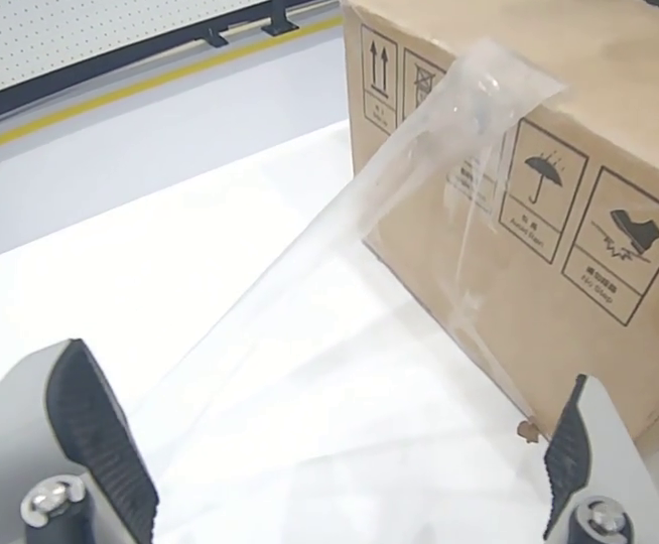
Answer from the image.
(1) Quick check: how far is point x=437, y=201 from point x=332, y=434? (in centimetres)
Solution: Around 13.7 centimetres
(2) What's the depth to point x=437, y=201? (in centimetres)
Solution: Around 25.0 centimetres
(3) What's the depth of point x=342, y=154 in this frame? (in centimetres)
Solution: Around 46.3 centimetres
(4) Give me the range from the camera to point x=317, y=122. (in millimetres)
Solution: Around 1801 millimetres
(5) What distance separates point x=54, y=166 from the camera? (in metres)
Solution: Around 1.771 metres
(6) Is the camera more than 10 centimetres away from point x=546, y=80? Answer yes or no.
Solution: Yes
